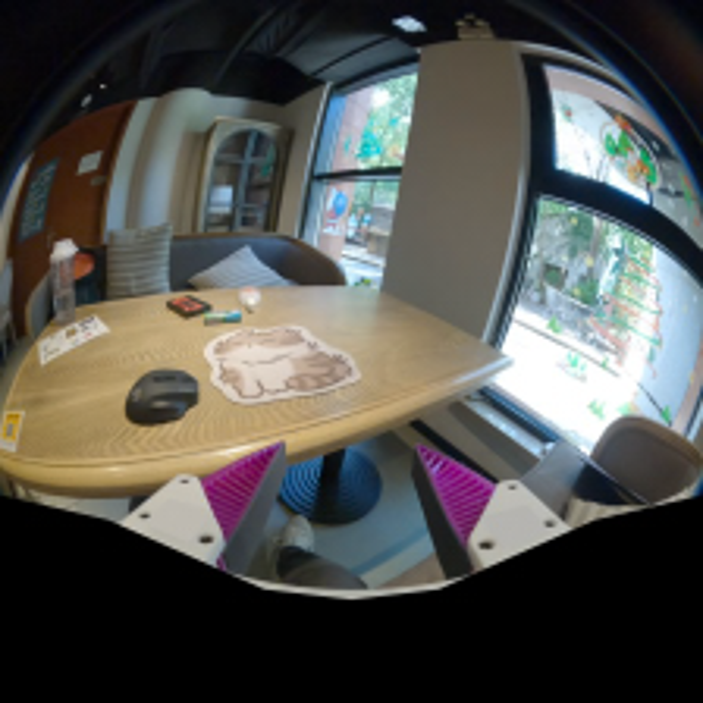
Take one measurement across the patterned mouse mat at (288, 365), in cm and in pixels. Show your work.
True span ~ 25.0 cm
Edge pixels: (211, 365), (356, 365)
Span in pixels = 356 - 211 = 145 px
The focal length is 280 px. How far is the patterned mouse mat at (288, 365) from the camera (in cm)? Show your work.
Depth = focal length * true span / span in pixels = 280 * 25.0 / 145 = 48.3 cm
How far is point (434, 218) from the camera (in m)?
1.202
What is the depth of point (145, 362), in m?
0.368
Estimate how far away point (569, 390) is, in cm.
94.3
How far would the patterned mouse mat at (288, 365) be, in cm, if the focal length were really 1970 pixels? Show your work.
Depth = focal length * true span / span in pixels = 1970 * 25.0 / 145 = 339.7 cm
